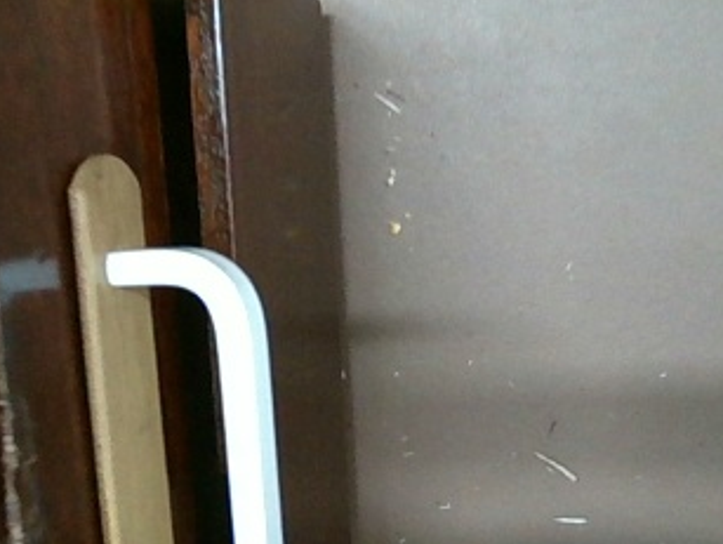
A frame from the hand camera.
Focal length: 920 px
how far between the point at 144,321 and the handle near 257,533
About 53 mm.

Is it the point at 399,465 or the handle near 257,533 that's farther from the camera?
The point at 399,465.

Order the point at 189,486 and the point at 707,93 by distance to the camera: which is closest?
The point at 189,486.

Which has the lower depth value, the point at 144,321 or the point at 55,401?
The point at 55,401.

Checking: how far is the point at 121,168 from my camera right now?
About 199 mm.

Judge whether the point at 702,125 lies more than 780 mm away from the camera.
No.

